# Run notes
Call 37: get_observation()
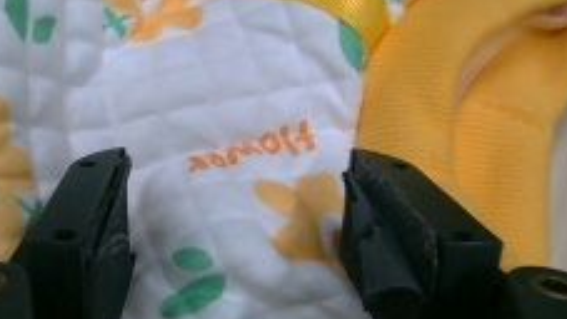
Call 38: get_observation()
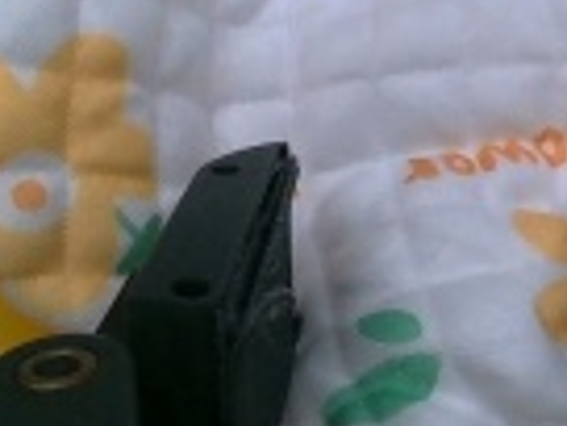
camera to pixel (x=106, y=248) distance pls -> 9.5 cm
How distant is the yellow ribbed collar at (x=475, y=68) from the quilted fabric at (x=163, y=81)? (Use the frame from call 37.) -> 7.0 cm
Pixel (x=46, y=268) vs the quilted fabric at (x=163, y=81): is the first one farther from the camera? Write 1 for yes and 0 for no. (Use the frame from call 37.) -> 0
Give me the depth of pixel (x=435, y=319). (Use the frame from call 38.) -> 8.6 cm
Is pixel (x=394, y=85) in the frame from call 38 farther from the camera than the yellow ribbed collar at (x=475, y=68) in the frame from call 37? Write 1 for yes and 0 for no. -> 0
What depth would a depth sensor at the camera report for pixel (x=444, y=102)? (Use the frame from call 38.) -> 10.5 cm
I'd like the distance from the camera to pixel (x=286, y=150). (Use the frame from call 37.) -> 10.4 cm
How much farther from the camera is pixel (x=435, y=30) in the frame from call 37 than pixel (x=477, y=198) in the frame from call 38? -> 2.7 cm
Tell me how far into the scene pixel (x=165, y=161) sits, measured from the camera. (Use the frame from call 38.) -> 9.9 cm
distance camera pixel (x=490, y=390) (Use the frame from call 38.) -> 8.5 cm
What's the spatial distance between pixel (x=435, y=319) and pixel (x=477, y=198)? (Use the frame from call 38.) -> 1.5 cm
